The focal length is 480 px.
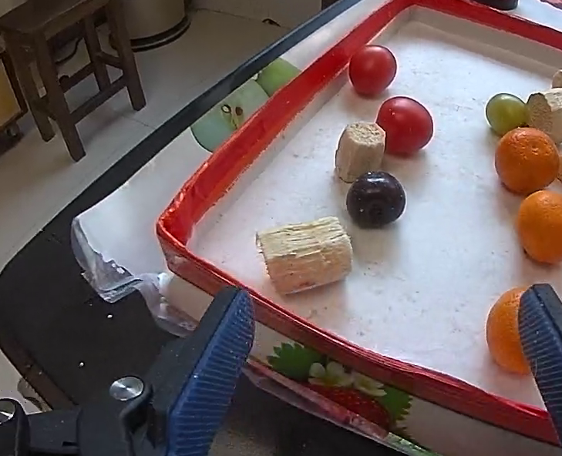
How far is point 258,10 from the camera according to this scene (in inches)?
76.14

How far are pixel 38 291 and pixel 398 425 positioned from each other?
6.98 inches

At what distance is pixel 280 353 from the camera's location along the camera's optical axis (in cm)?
19.0

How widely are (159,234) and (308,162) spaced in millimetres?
101

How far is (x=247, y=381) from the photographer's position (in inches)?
7.11

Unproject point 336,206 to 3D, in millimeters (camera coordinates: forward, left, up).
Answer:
(238, -28, 11)

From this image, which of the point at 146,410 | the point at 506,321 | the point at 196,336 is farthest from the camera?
the point at 506,321

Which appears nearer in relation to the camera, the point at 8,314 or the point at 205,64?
the point at 8,314

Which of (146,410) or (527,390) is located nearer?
(146,410)

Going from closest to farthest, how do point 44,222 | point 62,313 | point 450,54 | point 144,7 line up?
point 62,313 < point 450,54 < point 44,222 < point 144,7

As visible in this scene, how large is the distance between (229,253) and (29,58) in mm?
1462

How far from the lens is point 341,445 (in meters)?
0.161

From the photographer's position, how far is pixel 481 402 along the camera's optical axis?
0.145 m

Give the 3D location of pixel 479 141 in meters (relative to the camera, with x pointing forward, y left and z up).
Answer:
(0.262, -0.117, 0.051)

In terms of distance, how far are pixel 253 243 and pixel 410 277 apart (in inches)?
2.96

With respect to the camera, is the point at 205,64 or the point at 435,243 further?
the point at 205,64

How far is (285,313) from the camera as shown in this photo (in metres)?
0.171

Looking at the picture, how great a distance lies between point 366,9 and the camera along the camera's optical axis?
1.123 feet

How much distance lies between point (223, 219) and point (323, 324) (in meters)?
0.075

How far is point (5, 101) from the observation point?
4.642ft

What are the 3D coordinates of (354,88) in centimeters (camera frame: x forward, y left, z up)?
(30.5, -4.8, 9.3)

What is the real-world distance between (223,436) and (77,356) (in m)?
0.075

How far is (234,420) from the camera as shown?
6.76 inches
